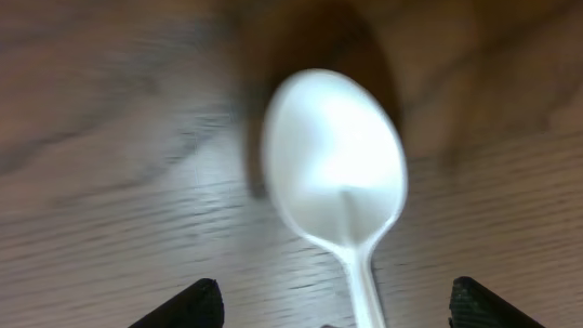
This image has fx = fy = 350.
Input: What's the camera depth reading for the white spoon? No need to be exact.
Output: 10 cm
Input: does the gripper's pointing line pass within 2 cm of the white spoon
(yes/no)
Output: no
